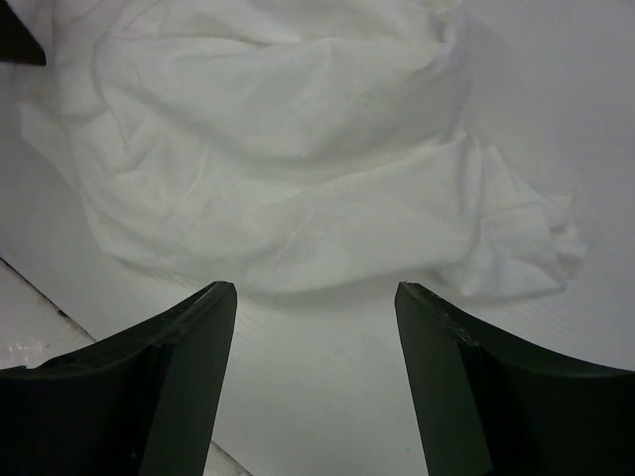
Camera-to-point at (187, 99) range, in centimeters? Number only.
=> 23.7
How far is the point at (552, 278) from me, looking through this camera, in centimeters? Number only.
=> 27.4
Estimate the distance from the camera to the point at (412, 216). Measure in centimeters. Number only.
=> 22.8
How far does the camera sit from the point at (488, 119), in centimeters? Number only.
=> 28.2
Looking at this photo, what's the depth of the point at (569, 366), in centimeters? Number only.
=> 6.6
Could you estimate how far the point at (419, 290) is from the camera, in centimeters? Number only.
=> 12.7
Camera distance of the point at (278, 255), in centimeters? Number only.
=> 26.3
